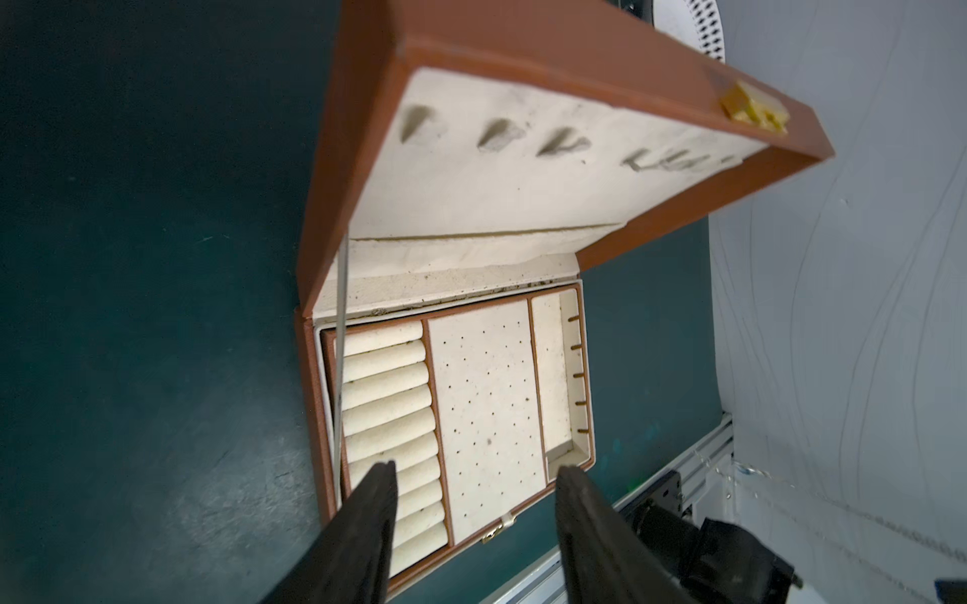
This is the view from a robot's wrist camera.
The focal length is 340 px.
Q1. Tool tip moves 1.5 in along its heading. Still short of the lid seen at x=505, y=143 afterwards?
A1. yep

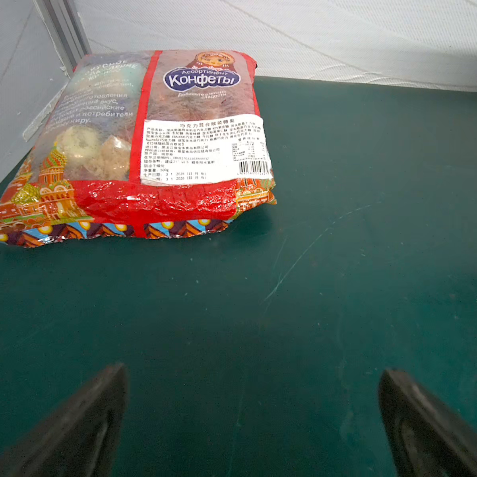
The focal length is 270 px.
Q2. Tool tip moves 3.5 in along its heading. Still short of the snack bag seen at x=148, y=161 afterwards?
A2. yep

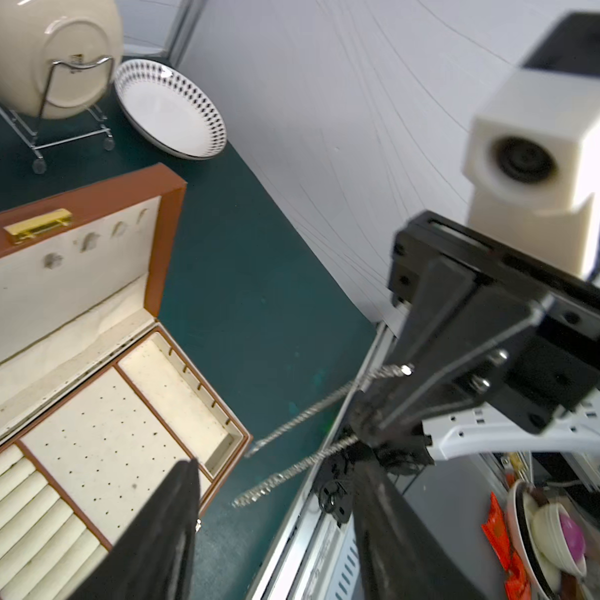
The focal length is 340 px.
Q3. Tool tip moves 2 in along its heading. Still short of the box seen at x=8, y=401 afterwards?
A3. yep

